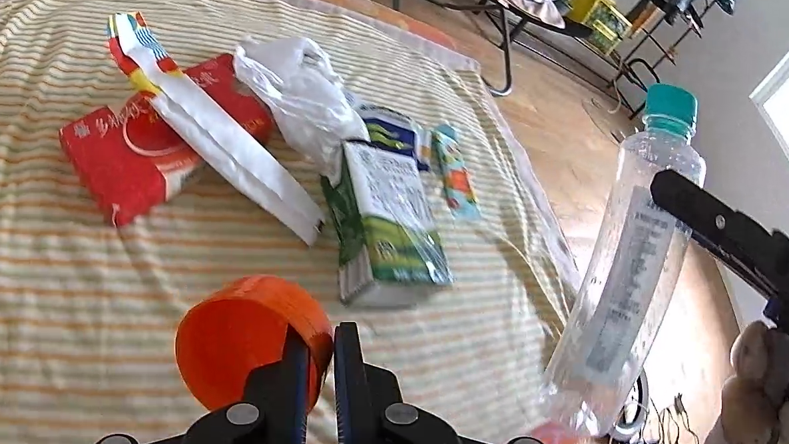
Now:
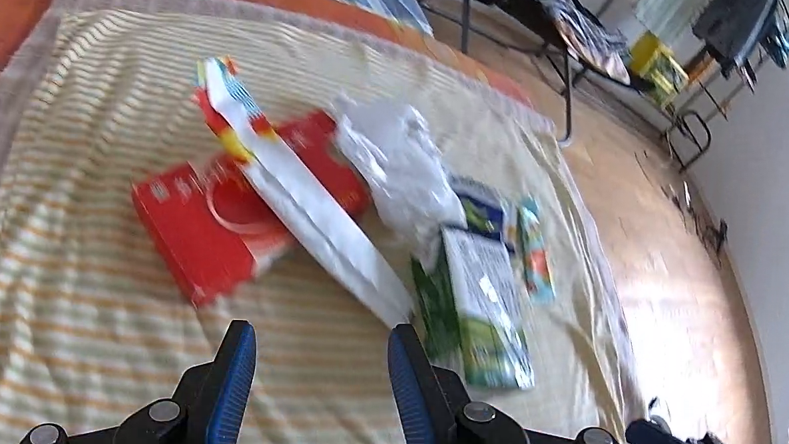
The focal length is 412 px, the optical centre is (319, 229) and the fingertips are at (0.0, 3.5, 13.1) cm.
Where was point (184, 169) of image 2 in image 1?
[103, 110]
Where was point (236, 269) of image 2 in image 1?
[149, 188]
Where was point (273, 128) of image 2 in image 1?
[180, 68]
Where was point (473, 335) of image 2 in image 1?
[376, 232]
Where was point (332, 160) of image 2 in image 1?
[238, 93]
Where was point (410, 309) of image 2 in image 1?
[318, 218]
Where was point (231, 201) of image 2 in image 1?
[144, 132]
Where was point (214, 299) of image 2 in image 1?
[133, 219]
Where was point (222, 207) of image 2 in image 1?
[135, 137]
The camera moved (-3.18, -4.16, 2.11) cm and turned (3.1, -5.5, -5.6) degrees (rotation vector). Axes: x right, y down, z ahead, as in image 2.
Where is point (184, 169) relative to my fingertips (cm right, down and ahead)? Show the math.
In image 1: (103, 110)
Lens distortion: too large to triangulate
Estimated depth ≈ 23.2 cm
Right of the camera ≈ -8.0 cm
Down from the camera ≈ -3.6 cm
Offset = (right, down, depth) - fingertips = (-8.0, -3.6, 23.2) - (0.0, 3.5, 13.1) = (-8.0, -7.1, 10.1) cm
Would the fingertips close on that exact spot? no
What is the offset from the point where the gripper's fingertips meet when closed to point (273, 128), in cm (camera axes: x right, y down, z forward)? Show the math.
In image 1: (180, 68)
Lens distortion: too large to triangulate
Estimated depth ≈ 24.3 cm
Right of the camera ≈ -2.8 cm
Down from the camera ≈ -6.1 cm
Offset = (right, down, depth) - fingertips = (-2.8, -6.1, 24.3) - (0.0, 3.5, 13.1) = (-2.8, -9.6, 11.2) cm
Would the fingertips close on that exact spot? no
